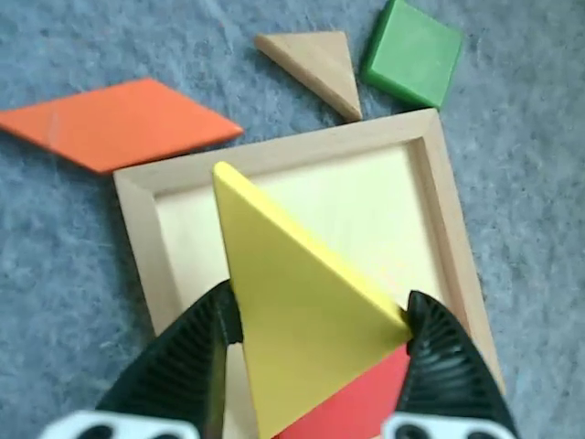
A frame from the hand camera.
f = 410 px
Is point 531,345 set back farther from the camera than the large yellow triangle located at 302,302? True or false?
true

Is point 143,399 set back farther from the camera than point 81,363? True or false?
false

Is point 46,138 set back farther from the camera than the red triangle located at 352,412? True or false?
false

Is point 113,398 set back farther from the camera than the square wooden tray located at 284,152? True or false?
false

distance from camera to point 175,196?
approx. 5.3 inches

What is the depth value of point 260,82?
approx. 6.0 inches

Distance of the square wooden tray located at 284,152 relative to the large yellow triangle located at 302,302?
approx. 2.3 inches

